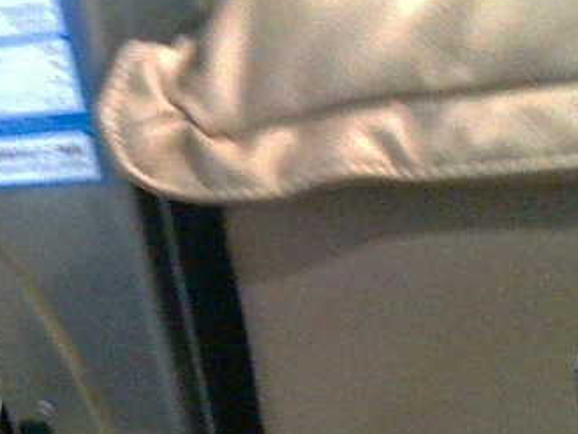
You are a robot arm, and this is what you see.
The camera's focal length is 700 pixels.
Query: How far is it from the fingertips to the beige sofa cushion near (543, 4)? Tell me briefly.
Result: The separation between the fingertips and the beige sofa cushion near (543, 4) measures 0.179 m.
